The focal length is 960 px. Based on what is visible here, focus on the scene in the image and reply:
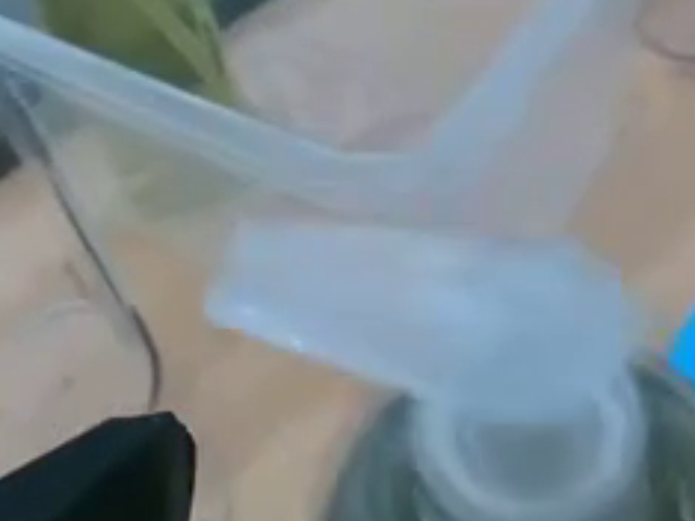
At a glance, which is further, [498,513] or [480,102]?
[480,102]

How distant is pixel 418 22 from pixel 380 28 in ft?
0.064

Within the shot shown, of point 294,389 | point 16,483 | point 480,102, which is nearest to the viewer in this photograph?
point 16,483

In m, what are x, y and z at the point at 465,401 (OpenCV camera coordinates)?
(0.012, 0.014, 0.096)

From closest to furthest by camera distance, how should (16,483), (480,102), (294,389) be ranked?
(16,483) < (480,102) < (294,389)

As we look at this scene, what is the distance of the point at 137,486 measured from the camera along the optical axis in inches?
3.55

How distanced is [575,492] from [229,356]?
0.969ft

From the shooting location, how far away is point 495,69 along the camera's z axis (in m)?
0.237

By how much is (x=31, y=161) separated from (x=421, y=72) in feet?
0.636

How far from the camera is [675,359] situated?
32.9cm

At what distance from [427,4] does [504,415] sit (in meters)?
0.414

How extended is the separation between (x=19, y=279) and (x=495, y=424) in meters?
0.371

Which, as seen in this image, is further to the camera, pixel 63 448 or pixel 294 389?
pixel 294 389

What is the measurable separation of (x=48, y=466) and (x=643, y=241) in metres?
0.328

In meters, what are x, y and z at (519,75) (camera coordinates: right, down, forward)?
(0.042, -0.045, 0.234)

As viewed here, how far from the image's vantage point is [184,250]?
0.423m

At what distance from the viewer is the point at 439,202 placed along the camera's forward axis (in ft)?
0.706

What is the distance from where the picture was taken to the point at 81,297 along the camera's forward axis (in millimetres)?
418

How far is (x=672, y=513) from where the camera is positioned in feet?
0.368

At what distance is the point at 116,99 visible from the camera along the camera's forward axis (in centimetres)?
24.9

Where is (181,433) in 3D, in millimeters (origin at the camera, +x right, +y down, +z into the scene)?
(-18, 19, 104)

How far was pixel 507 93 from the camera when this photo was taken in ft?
0.758
